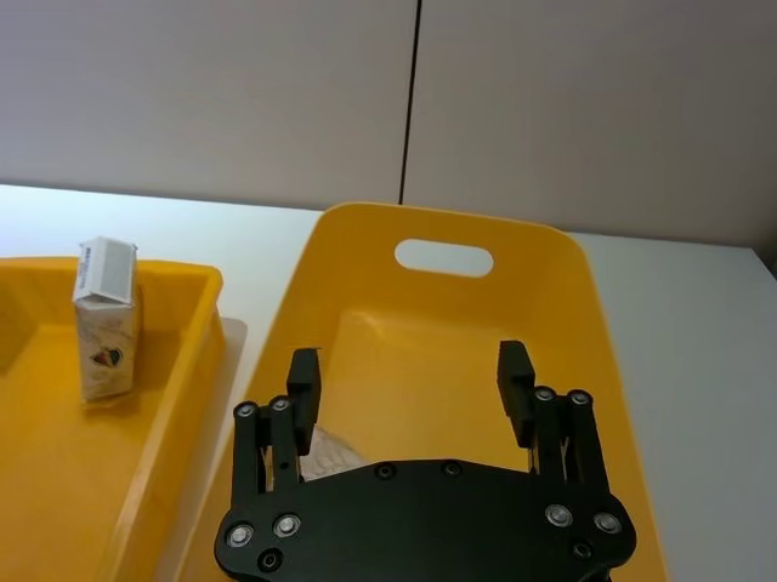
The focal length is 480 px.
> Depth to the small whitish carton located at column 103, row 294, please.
0.300 metres.
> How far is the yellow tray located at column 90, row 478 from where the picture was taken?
0.319 metres.
